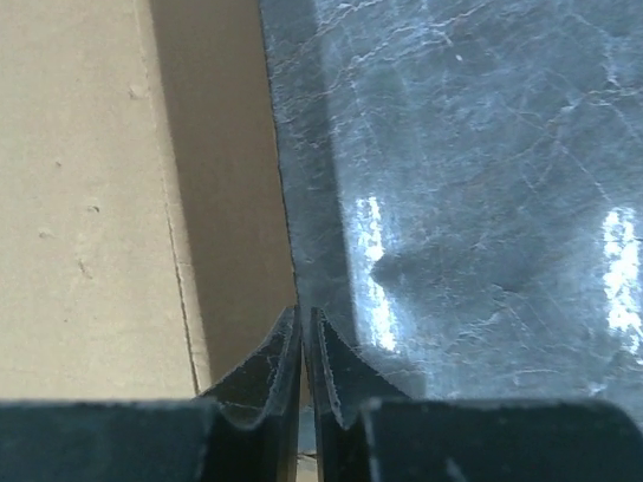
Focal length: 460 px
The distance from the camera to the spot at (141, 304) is 149 millimetres.
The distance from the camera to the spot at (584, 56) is 139 millimetres.
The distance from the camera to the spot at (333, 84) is 175 millimetres.
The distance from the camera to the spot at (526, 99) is 148 millimetres.
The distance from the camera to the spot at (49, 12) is 150 millimetres.
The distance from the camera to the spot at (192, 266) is 139 millimetres.
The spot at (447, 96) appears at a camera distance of 158 millimetres.
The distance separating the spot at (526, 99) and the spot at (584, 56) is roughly 19 millimetres.
